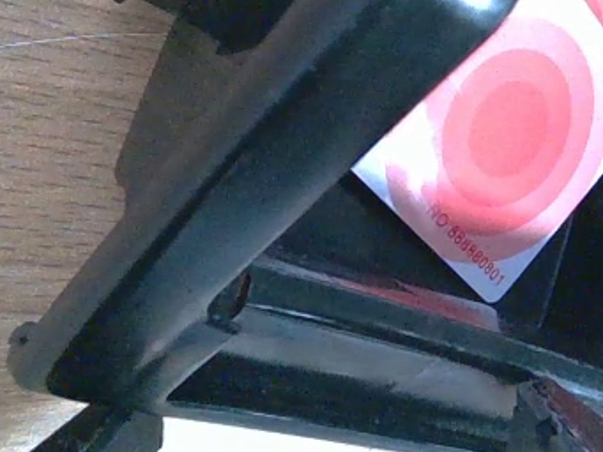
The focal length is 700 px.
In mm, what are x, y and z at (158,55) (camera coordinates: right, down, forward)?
(-22, -27, 108)

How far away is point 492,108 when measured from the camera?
0.121m

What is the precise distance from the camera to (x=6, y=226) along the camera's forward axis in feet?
0.330

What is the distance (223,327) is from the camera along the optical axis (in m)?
0.075

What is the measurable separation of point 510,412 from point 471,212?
0.130ft

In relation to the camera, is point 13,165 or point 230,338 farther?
point 13,165

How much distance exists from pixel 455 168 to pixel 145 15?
0.059m

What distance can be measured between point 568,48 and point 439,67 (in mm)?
89

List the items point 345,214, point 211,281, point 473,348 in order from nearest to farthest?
point 211,281, point 473,348, point 345,214

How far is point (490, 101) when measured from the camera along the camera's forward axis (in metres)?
0.121

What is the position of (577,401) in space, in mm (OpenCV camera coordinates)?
(33, 21, 83)

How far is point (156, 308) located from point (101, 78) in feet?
0.163

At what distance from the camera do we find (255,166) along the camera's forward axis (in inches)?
2.15

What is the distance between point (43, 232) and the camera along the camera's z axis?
10.3cm

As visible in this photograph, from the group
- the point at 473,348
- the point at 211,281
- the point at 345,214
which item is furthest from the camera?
the point at 345,214

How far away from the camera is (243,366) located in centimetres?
8.5

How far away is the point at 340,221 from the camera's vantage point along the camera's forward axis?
123 mm

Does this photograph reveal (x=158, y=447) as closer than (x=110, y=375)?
No

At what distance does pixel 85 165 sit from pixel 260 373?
0.140 feet

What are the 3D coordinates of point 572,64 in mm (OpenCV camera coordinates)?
(51, -30, 126)

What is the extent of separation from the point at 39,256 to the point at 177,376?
0.035 m

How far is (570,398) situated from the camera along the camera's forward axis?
84 mm
